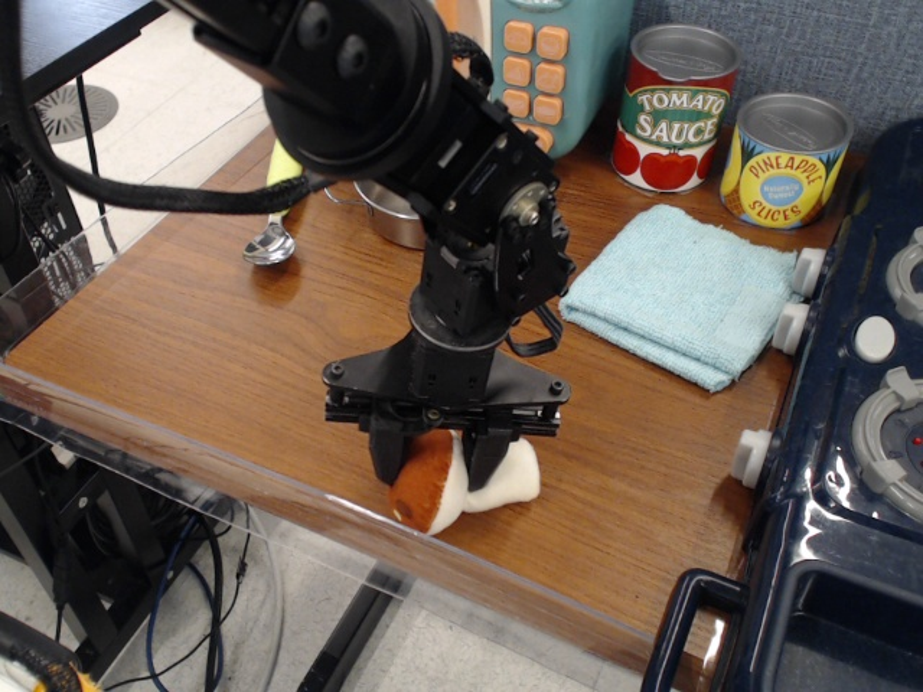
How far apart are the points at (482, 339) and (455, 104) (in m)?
0.111
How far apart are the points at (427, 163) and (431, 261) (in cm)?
7.7
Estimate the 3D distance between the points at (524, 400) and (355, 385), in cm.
6.9
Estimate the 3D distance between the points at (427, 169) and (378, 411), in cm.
15.1
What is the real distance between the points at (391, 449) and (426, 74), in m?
0.206
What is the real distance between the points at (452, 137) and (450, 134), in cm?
0.1
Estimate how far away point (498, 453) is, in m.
0.377
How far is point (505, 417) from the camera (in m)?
0.371
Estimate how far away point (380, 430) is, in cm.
36.3
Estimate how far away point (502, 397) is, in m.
0.360
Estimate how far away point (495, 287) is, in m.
0.291
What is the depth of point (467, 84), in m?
0.227
